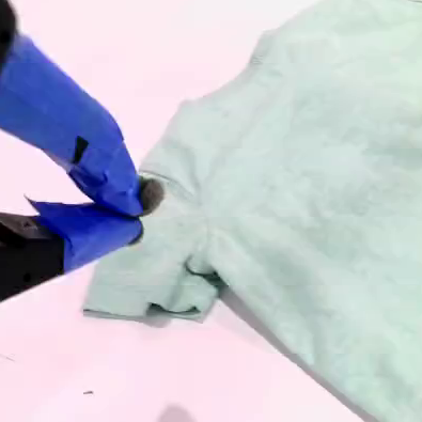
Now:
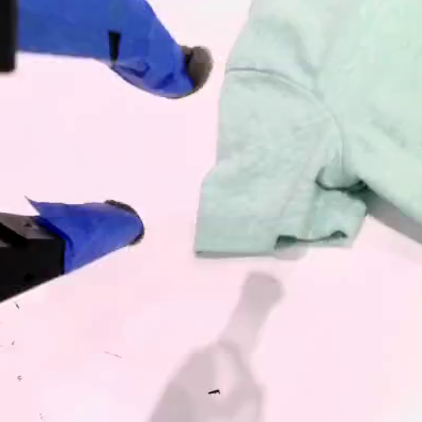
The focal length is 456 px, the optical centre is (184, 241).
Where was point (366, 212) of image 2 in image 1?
[217, 296]
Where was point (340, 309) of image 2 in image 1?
[181, 369]
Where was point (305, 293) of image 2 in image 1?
[159, 354]
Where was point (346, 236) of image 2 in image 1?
[199, 312]
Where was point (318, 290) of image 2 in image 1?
[170, 352]
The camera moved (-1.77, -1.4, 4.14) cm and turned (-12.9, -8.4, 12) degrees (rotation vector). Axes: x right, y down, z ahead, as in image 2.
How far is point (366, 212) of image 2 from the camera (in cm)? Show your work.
Match in image 1: (217, 296)
Lens distortion: too large to triangulate
Depth by eye ≈ 16.1 cm
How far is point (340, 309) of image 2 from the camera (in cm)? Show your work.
Match in image 1: (181, 369)
Lens distortion: too large to triangulate
Depth by eye ≈ 15.7 cm
